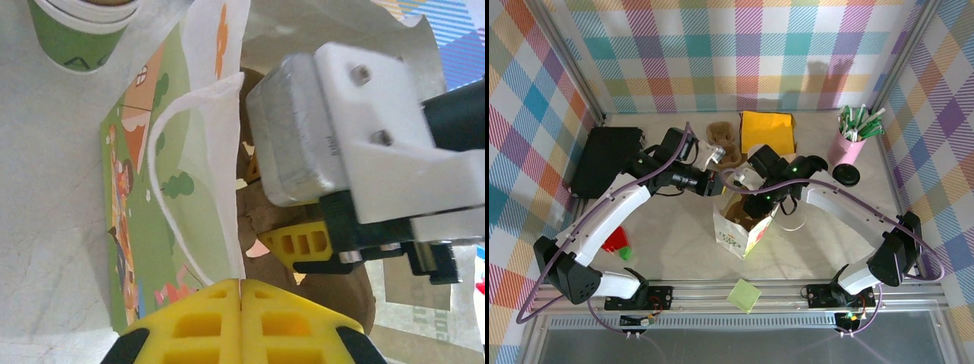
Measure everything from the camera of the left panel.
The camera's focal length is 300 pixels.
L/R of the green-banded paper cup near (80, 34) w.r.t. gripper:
left
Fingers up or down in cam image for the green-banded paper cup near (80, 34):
up
